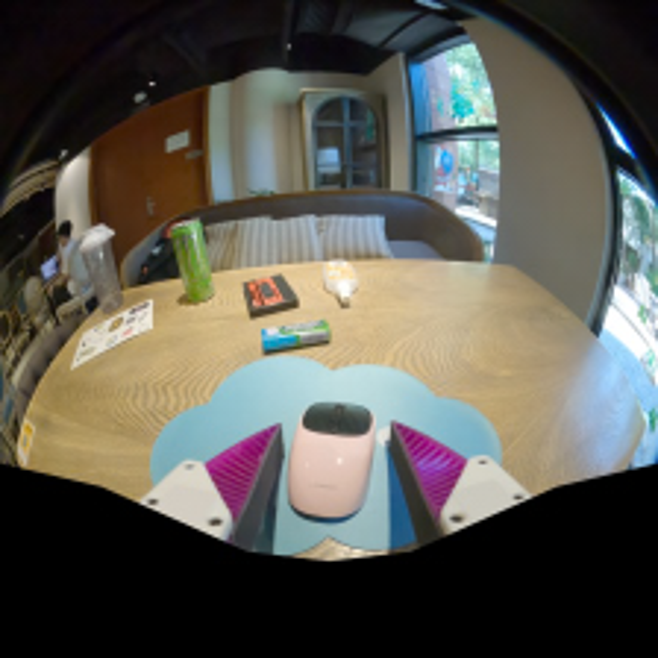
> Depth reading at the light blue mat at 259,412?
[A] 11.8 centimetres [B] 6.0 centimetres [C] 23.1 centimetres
[C] 23.1 centimetres
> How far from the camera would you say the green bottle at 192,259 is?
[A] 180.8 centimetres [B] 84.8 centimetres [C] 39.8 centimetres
[C] 39.8 centimetres
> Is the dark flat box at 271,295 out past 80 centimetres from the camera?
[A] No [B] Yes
[A] No
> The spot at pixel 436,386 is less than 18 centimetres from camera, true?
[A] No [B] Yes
[A] No
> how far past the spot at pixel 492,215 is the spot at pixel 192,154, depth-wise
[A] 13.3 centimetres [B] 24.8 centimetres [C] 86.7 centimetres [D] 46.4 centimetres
[C] 86.7 centimetres
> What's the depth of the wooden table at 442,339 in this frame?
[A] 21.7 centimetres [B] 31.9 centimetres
[B] 31.9 centimetres
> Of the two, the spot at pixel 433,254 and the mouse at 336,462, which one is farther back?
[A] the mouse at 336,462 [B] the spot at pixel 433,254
[B] the spot at pixel 433,254
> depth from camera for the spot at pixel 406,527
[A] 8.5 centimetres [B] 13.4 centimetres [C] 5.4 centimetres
[B] 13.4 centimetres
